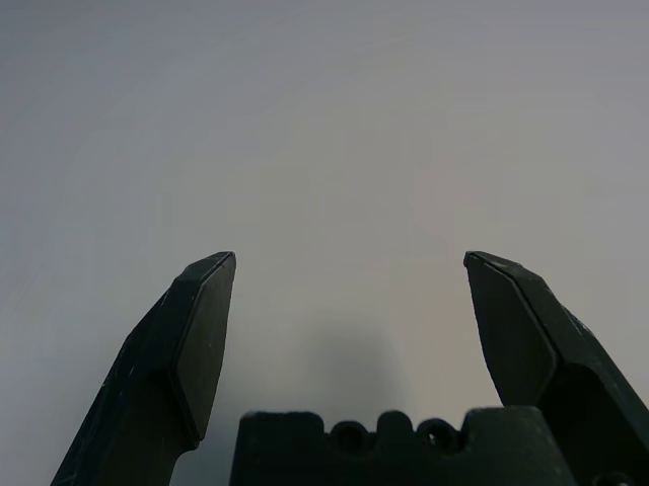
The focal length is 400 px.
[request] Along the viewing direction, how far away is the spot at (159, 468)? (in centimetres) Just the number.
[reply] 7.3
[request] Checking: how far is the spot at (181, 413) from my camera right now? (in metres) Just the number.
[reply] 0.079
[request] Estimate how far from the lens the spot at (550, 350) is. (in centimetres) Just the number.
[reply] 8.0
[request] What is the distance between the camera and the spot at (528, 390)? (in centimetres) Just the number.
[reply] 8.7
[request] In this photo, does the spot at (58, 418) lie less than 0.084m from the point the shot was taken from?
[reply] no
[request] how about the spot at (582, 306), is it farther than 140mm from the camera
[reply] yes
